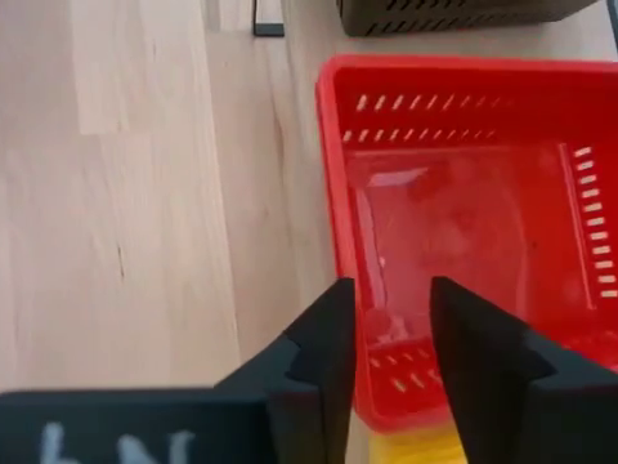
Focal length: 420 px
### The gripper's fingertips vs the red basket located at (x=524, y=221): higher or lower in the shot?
lower

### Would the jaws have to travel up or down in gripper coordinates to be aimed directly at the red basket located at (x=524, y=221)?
down

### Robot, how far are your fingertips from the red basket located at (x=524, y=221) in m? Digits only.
0.177

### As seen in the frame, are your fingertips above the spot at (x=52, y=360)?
yes

